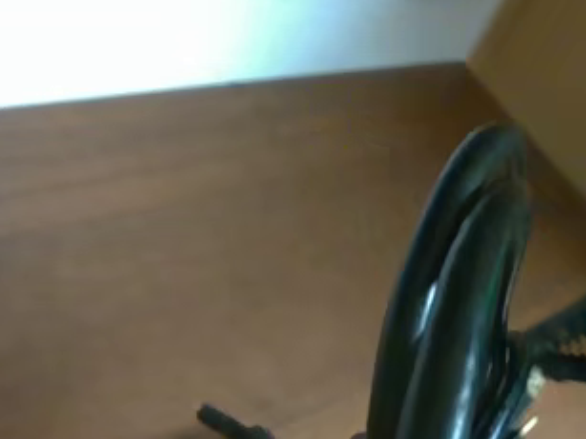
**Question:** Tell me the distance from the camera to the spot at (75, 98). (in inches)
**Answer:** About 28 inches

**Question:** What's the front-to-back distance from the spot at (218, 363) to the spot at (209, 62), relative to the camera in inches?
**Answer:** About 8 inches

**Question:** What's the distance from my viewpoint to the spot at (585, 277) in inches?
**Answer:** About 30 inches

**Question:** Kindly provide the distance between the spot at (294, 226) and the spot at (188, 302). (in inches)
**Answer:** About 6 inches

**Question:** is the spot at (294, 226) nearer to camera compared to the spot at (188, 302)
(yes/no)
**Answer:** No

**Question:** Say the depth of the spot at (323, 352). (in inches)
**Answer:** About 23 inches

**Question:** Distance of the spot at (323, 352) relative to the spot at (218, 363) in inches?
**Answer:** About 4 inches

